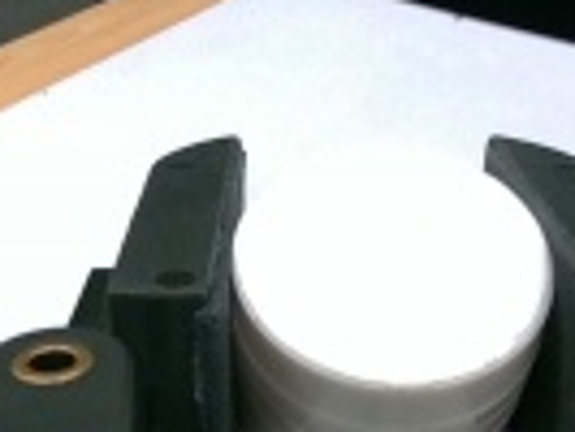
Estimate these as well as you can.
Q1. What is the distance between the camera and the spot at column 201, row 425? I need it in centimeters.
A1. approx. 8.3cm

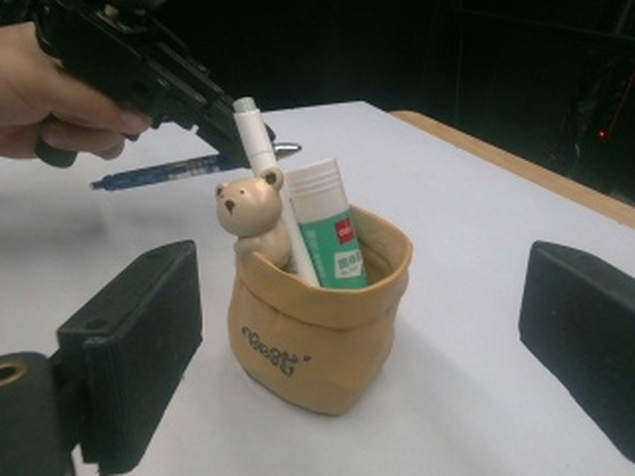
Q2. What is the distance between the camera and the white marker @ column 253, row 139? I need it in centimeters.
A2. approx. 20.0cm

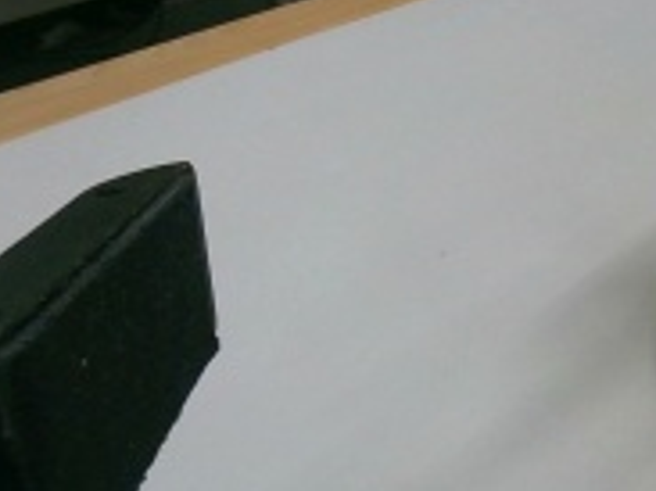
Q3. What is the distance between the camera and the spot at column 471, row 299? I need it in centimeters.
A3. approx. 28.5cm

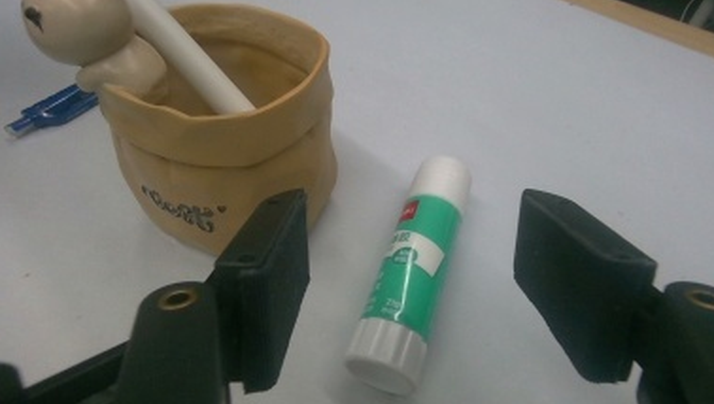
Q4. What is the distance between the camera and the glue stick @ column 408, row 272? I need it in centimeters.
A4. approx. 14.3cm

